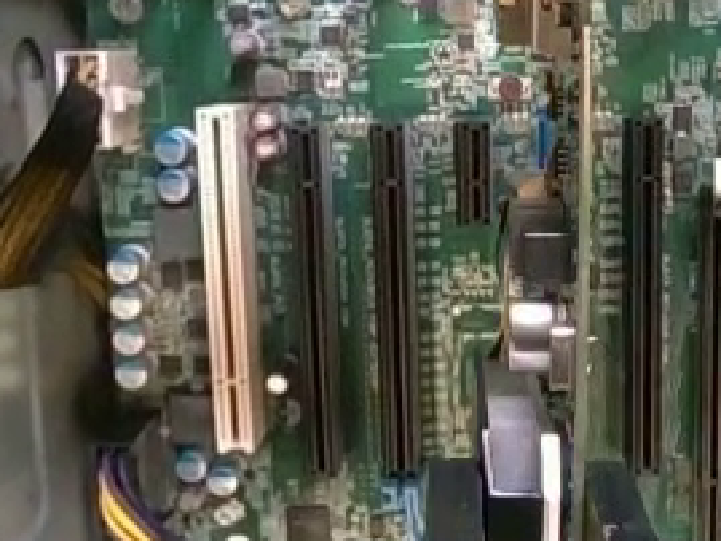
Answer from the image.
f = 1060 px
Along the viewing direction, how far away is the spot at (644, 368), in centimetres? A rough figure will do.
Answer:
around 26 centimetres
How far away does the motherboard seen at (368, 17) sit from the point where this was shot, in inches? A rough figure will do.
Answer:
around 10 inches
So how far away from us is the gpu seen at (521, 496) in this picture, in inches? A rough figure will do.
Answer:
around 5 inches
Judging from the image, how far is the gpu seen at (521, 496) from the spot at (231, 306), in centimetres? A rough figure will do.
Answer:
around 14 centimetres
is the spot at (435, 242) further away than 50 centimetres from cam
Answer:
no
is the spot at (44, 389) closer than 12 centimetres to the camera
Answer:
no
